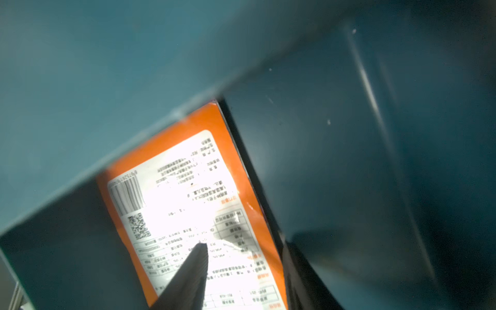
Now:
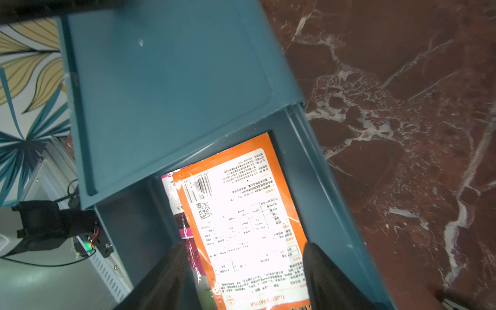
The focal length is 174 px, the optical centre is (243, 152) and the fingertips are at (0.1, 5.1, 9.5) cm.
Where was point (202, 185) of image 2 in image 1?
[131, 190]
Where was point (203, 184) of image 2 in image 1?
[132, 189]
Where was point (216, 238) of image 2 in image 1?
[158, 267]
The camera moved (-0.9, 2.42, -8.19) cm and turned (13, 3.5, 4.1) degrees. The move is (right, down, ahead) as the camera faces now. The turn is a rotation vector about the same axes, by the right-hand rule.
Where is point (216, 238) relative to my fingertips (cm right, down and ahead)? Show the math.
Match in image 1: (158, 267)
Lens distortion: small
Without the rotation = (158, 267) rotated by (-13, -3.5, -4.1) degrees = (136, 350)
Shift in y = 350 - 238 = 112 px
Pixels from centre = 350 - 152 = 198 px
Depth = (focal length * move down - pixels from centre * move ahead) / shift = (174 * 2.42 - 198 * (-8.19)) / 112 = (421.08 - (-1621.62)) / 112 = 2042.7 / 112 = 18.2 cm
Right of the camera ~ -2.9 cm
Down from the camera ~ 8.4 cm
From the fingertips = (right, down, depth) - fingertips = (-2.9, 8.4, 18.2) - (0.1, 5.1, 9.5) = (-3.0, 3.3, 8.7) cm
Would closing now pinch that exact spot? no
